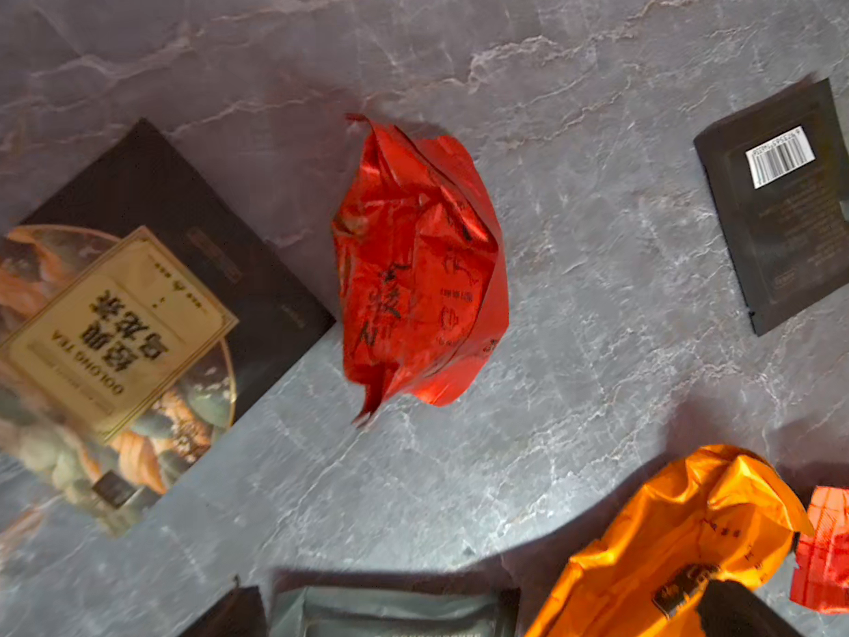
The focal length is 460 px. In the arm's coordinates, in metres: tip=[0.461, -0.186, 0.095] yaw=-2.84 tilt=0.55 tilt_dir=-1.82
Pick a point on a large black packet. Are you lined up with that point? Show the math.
Large black packet: pixel (784, 182)
Going straight down, the gripper lands at: (420, 490)
Gap right in the image ≈ 0.170 m
Gap up in the image ≈ 0.119 m
Image right, in the arm's axes = (cos(yaw), sin(yaw)) = (cos(-2.84), sin(-2.84)) = (-0.955, -0.297)
Image up, in the arm's axes = (-sin(yaw), cos(yaw)) = (0.297, -0.955)
Move = gap right · image right + gap up · image up = 0.170 · (-0.955, -0.297) + 0.119 · (0.297, -0.955) = (-0.127, -0.164) m
Target = tip + move = (0.461, -0.186) + (-0.127, -0.164) = (0.334, -0.350) m
Length of the move = √((-0.127)² + (-0.164)²) = 0.207 m
Lined up (within 0.02 m)? 0.207 ≥ 0.02, so no
